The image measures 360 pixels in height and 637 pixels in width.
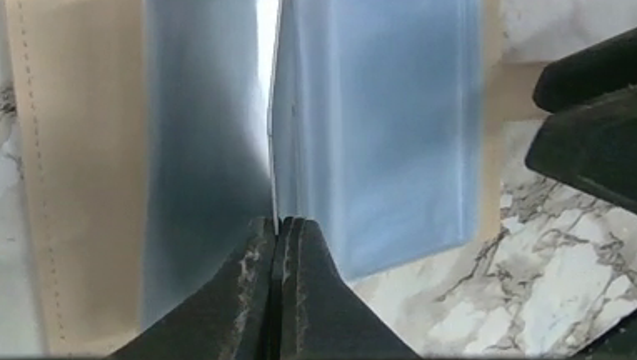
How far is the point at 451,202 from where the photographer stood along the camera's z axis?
9.60 inches

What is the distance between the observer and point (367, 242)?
0.226 metres

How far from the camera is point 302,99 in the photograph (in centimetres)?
20.7

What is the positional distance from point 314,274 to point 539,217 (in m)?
0.195

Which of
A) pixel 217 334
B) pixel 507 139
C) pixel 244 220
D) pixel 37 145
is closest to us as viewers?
pixel 217 334

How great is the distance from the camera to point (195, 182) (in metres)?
0.188

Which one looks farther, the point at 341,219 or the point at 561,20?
the point at 561,20

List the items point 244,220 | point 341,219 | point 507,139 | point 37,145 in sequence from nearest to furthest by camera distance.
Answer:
point 37,145, point 244,220, point 341,219, point 507,139

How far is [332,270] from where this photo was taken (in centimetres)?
11.1

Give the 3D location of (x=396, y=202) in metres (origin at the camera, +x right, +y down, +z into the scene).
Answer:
(0.025, 0.007, 0.230)

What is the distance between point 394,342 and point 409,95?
149mm

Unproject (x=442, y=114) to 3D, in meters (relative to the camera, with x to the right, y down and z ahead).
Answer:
(0.041, -0.022, 0.235)

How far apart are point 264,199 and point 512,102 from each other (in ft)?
0.367

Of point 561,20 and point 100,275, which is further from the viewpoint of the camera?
point 561,20

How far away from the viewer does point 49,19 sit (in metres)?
0.171

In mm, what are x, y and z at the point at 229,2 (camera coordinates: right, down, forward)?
(-23, -46, 185)

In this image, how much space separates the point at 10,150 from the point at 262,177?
0.210ft

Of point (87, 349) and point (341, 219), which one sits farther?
point (341, 219)

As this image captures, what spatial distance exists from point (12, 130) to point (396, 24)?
11.3cm

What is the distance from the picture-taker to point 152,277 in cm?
19.3

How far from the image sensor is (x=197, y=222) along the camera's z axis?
190 millimetres

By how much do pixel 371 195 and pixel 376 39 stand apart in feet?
0.157

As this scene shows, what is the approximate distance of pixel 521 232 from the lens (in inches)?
11.00
